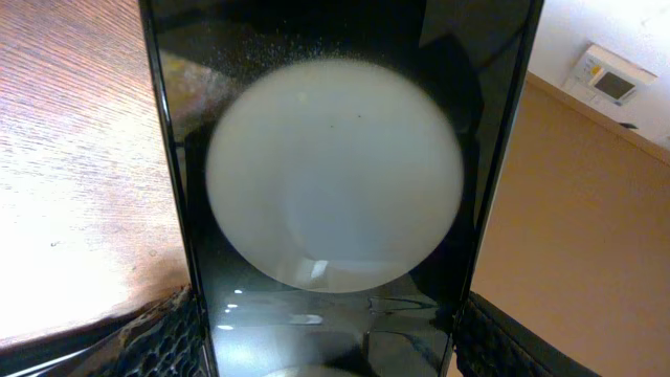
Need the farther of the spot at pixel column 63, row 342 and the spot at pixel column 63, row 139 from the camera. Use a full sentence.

From the camera's viewpoint, the farther of the spot at pixel column 63, row 342 and the spot at pixel column 63, row 139 is the spot at pixel column 63, row 342.

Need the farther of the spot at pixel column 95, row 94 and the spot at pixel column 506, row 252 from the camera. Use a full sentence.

From the camera's viewpoint, the farther of the spot at pixel column 95, row 94 and the spot at pixel column 506, row 252 is the spot at pixel column 506, row 252.

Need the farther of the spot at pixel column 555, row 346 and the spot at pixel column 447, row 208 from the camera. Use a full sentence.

From the camera's viewpoint, the farther of the spot at pixel column 555, row 346 and the spot at pixel column 447, row 208 is the spot at pixel column 555, row 346.

